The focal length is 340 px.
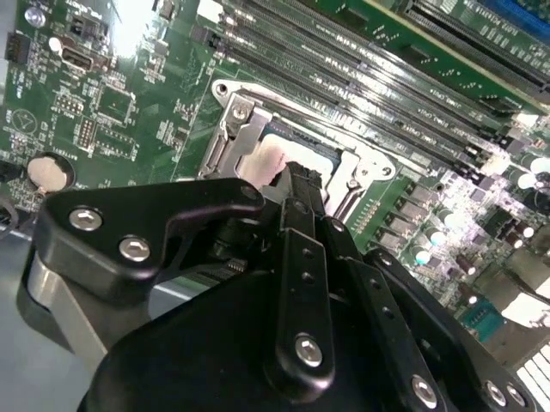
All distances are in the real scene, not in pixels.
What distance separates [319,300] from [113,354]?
43mm

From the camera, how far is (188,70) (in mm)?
161

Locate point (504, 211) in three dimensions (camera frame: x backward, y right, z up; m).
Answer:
(-0.185, 0.127, -0.004)

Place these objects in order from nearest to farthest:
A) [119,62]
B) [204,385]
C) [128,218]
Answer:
[204,385] → [128,218] → [119,62]

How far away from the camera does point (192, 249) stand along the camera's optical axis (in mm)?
104

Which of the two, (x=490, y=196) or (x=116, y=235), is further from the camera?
(x=490, y=196)

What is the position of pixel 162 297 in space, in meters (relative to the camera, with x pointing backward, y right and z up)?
(-0.200, -0.065, -0.055)

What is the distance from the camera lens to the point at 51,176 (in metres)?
0.177

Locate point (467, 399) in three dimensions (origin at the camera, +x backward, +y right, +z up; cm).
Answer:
(-7.8, 4.5, -4.5)

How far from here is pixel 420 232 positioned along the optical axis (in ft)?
0.642

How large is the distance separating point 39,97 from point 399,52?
17.2 centimetres

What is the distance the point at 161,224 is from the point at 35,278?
0.091 feet

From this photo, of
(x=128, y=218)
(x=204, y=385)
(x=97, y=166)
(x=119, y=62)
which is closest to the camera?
(x=204, y=385)

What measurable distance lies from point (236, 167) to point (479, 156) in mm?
120

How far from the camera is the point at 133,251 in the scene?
0.069 meters

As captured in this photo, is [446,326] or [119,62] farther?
[119,62]

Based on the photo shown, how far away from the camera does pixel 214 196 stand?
100 mm

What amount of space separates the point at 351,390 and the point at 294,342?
0.054 feet

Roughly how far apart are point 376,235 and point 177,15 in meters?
0.151

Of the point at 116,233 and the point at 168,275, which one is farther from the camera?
the point at 168,275

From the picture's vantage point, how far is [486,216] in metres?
0.191

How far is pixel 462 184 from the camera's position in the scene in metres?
0.183

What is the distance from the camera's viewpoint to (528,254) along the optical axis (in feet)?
0.625
